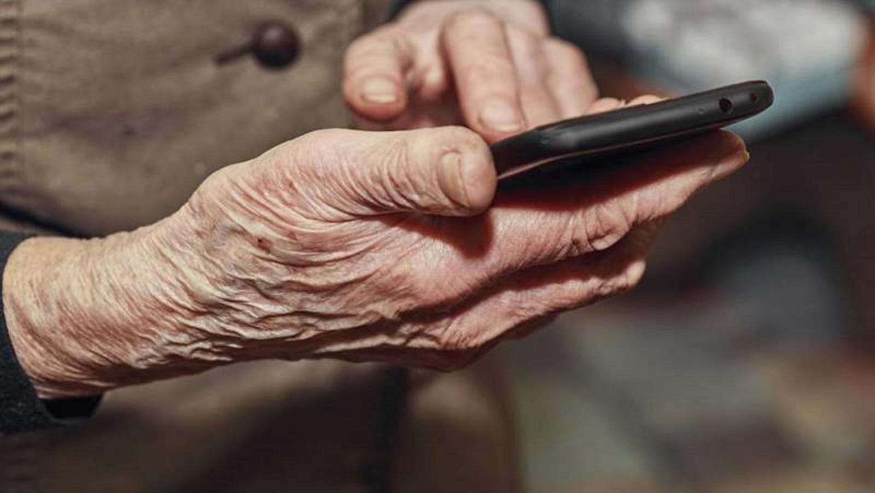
(1) Okay, the spot at <20, 365> versus the black smartphone: which one's closer to the camera?
Solution: That would be the black smartphone.
(2) which of the spot at <200, 123> and the spot at <415, 345> does the camera see from farther away
Solution: That would be the spot at <200, 123>.
(3) The spot at <190, 260> is how far from the camera, in centimetres?
Solution: Roughly 46.1 cm from the viewpoint.
(4) How distant is the black smartphone seen at <628, 128> from the spot at <200, 123>, in centimetres?
Solution: That's roughly 20.7 cm.
(5) Calculate the distance from the spot at <20, 365> to the spot at <415, 345>. Measure in centimetres.
Solution: Roughly 12.3 cm.
